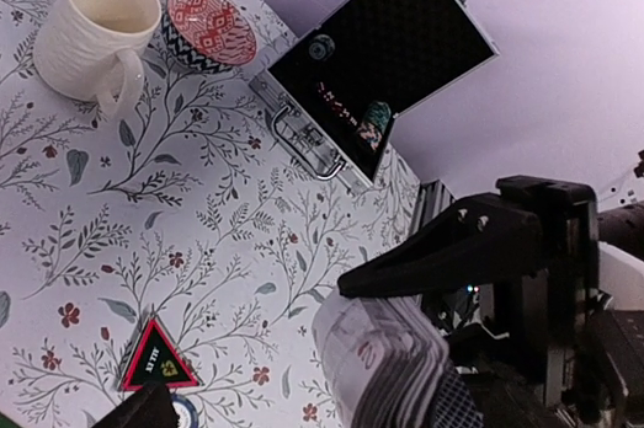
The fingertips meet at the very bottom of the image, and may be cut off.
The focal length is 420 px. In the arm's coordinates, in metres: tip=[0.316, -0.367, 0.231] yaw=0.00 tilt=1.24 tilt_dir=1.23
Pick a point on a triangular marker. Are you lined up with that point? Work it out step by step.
Triangular marker: at (155, 362)
Spot straight below the gripper: (94, 422)
Error right in the image ≈ 0.037 m
Error up in the image ≈ 0.054 m
Image right, in the arm's axes = (cos(yaw), sin(yaw)) = (cos(0.00), sin(0.00)) = (1.000, 0.000)
Image up, in the arm's axes = (-sin(yaw), cos(yaw)) = (0.000, 1.000)
Move = error right × image right + error up × image up = 0.037 × (1.000, 0.000) + 0.054 × (0.000, 1.000) = (0.037, 0.054) m
New position = tip + move = (0.316, -0.367) + (0.037, 0.054) = (0.353, -0.313) m
Length of the move = √(0.037² + 0.054²) = 0.065 m
Lined up (within 0.02 m)? 0.065 ≥ 0.02, so no
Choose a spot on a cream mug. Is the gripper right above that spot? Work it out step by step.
Cream mug: at (84, 75)
Spot straight below the gripper: (94, 422)
Error right in the image ≈ -0.098 m
Error up in the image ≈ 0.240 m
Image right, in the arm's axes = (cos(yaw), sin(yaw)) = (cos(0.00), sin(0.00)) = (1.000, 0.000)
Image up, in the arm's axes = (-sin(yaw), cos(yaw)) = (0.000, 1.000)
Move = error right × image right + error up × image up = -0.098 × (1.000, 0.000) + 0.240 × (0.000, 1.000) = (-0.098, 0.240) m
New position = tip + move = (0.316, -0.367) + (-0.098, 0.240) = (0.218, -0.127) m
Length of the move = √((-0.098)² + 0.240²) = 0.259 m
Lined up (within 0.02 m)? 0.259 ≥ 0.02, so no
